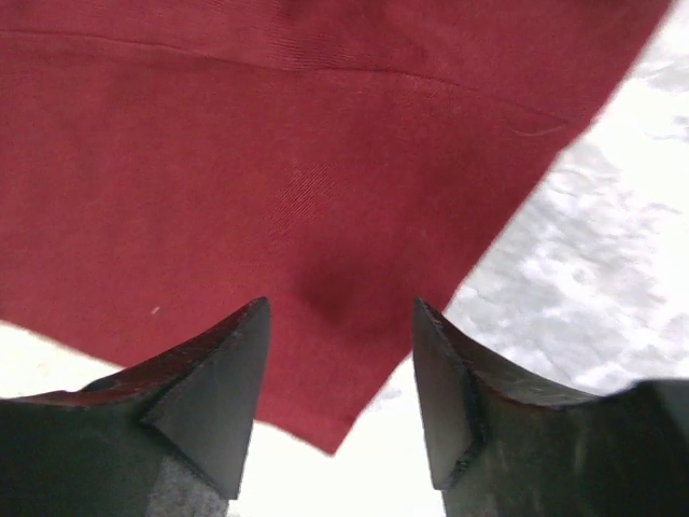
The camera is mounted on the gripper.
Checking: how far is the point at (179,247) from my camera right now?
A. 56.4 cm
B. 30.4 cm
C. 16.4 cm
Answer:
C.
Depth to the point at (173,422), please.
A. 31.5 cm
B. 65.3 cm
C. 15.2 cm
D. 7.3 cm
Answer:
D.
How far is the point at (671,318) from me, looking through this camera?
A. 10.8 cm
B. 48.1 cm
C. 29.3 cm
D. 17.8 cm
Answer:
D.
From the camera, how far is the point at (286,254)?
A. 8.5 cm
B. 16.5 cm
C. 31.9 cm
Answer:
B.
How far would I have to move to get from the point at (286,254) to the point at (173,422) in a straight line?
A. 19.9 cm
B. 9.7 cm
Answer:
B.
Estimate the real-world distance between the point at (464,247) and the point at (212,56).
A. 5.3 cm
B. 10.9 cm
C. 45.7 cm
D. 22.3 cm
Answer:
B.
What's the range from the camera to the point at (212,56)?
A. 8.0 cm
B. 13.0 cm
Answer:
B.
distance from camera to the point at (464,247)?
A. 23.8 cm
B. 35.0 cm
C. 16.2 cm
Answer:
C.
